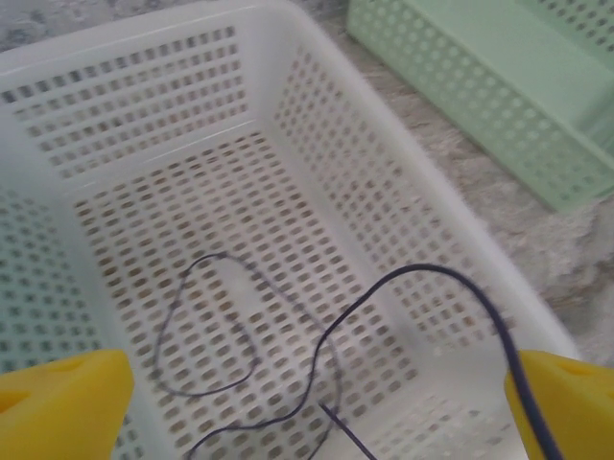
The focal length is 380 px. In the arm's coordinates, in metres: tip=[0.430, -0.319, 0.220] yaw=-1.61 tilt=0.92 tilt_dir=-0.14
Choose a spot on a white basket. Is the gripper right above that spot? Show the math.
White basket: at (171, 136)
Where the gripper would land: (280, 403)
Gap right in the image ≈ -0.105 m
Gap up in the image ≈ 0.208 m
Image right, in the arm's axes = (cos(yaw), sin(yaw)) = (cos(-1.61), sin(-1.61)) = (-0.039, -0.999)
Image up, in the arm's axes = (-sin(yaw), cos(yaw)) = (0.999, -0.039)
Move = gap right × image right + gap up × image up = -0.105 × (-0.039, -0.999) + 0.208 × (0.999, -0.039) = (0.212, 0.097) m
Target = tip + move = (0.430, -0.319) + (0.212, 0.097) = (0.642, -0.222) m
Length of the move = √(0.212² + 0.097²) = 0.233 m
Lined up (within 0.02 m)? 0.233 ≥ 0.02, so no
